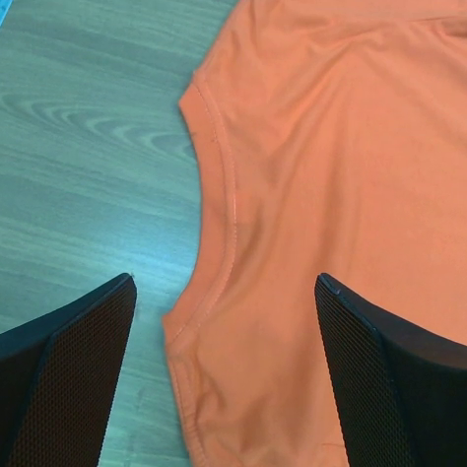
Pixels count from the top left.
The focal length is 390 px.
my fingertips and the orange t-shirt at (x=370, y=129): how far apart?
I estimate 24.0 centimeters.
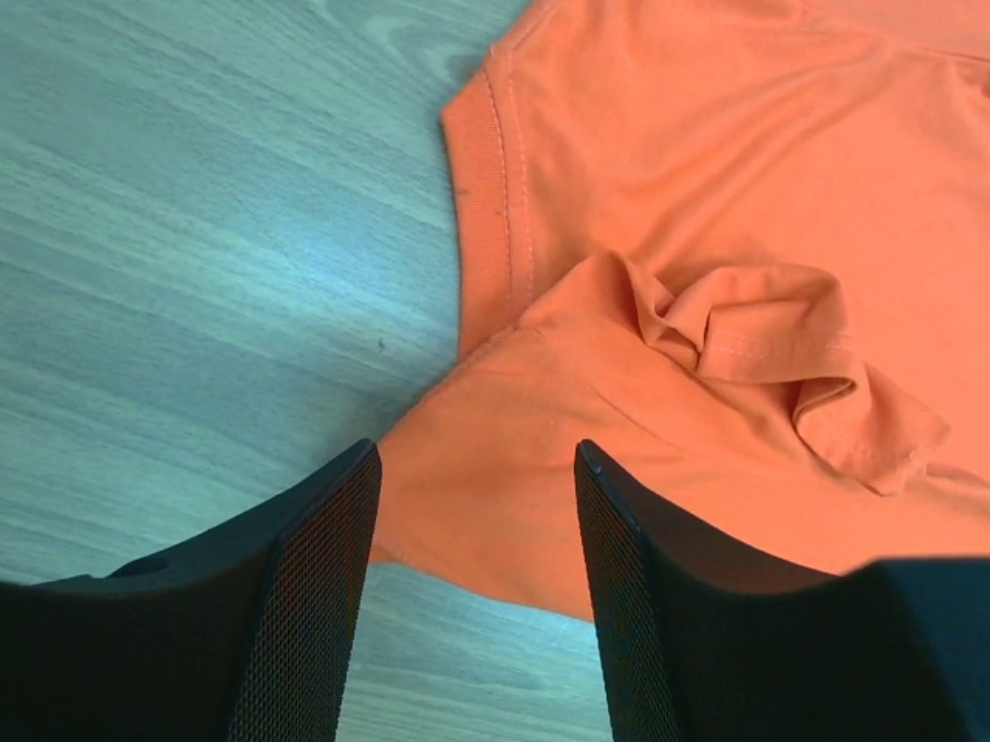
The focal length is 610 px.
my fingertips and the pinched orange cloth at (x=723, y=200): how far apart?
I estimate 16.8 centimeters.
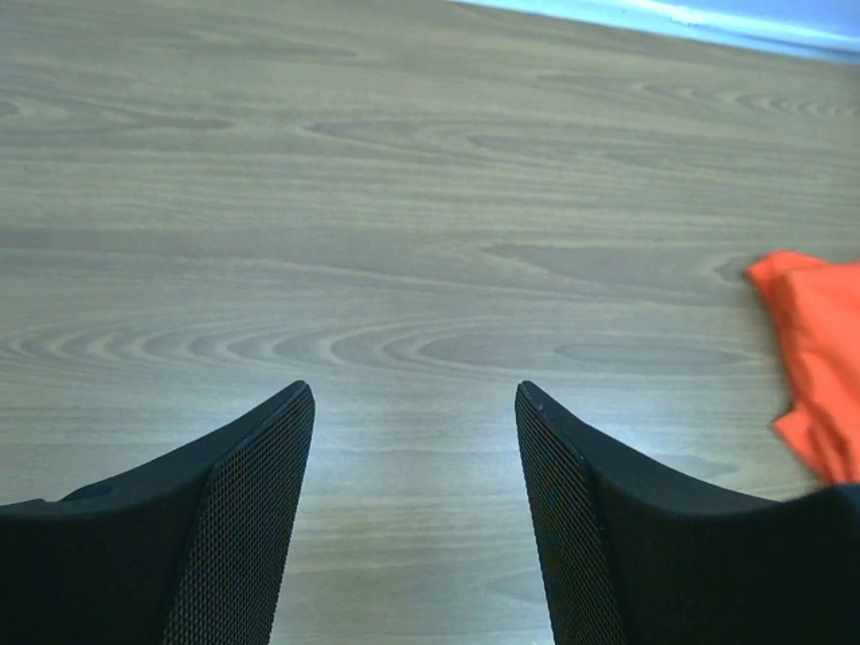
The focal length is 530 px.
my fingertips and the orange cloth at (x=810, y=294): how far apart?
I estimate 36.8 centimeters.
